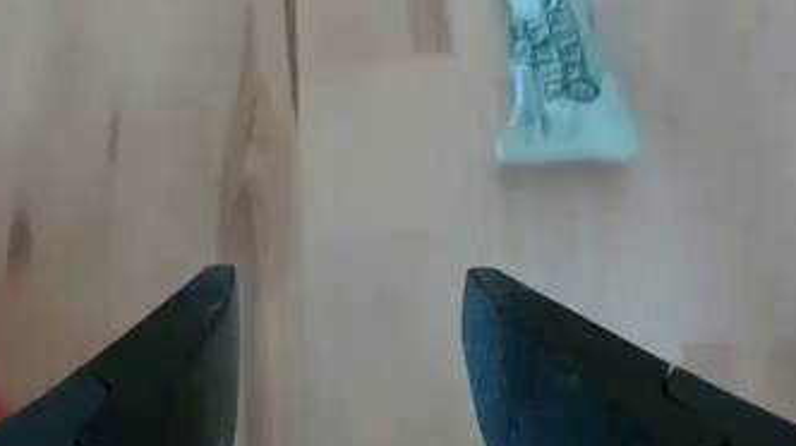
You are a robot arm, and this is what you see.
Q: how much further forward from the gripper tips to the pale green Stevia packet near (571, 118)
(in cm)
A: about 8.1 cm
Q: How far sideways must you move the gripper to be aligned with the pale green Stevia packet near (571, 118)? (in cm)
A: right 5.8 cm
